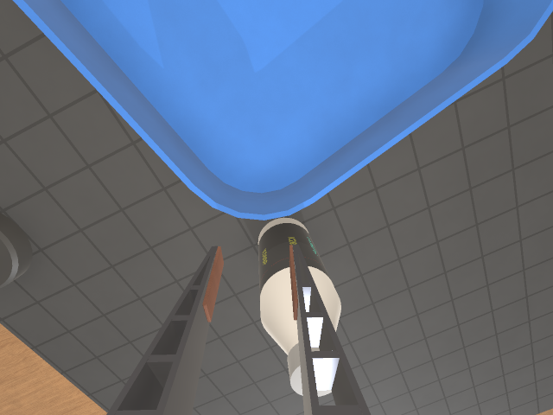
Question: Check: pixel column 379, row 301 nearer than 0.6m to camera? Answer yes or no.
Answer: yes

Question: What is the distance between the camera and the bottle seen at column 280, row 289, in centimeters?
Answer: It's roughly 16.9cm from the lens.

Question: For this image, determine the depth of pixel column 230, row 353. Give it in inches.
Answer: Roughly 13.3in from the viewpoint.

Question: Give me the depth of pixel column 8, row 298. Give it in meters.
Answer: 0.280m from the camera.

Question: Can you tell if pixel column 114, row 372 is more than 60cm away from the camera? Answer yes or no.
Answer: no

